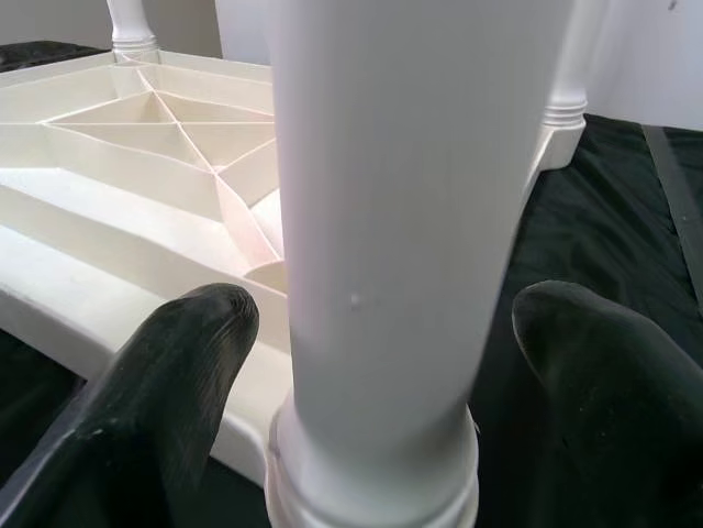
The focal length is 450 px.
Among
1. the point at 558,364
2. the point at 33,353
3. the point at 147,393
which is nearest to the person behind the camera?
the point at 147,393

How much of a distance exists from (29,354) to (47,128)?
17.0cm

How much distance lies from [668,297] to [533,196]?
102 mm

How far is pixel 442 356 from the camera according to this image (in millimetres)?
76

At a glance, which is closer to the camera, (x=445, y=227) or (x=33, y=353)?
(x=445, y=227)

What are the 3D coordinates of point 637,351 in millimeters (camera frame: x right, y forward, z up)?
(43, 66, -14)

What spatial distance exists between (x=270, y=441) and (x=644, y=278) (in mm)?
190

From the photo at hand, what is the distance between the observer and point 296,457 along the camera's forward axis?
8.9 cm

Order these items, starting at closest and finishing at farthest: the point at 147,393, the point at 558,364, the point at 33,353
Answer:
the point at 147,393
the point at 558,364
the point at 33,353

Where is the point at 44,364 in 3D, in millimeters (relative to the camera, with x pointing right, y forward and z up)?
(-112, 161, -38)

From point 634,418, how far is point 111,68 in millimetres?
495

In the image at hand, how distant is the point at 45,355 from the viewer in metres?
0.166

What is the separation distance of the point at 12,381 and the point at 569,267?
9.08 inches

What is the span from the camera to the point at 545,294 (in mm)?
87

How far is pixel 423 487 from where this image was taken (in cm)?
8.4

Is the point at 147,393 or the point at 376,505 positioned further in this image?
the point at 376,505

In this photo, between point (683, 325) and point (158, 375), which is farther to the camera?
point (683, 325)

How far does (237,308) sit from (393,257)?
0.119 feet

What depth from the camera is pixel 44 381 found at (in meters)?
0.154

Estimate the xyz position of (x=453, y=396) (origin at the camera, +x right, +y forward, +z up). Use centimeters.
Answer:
(1.8, 8.1, -2.5)

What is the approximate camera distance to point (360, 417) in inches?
3.07

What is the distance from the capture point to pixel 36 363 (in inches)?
6.34

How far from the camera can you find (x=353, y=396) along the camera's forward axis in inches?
2.99
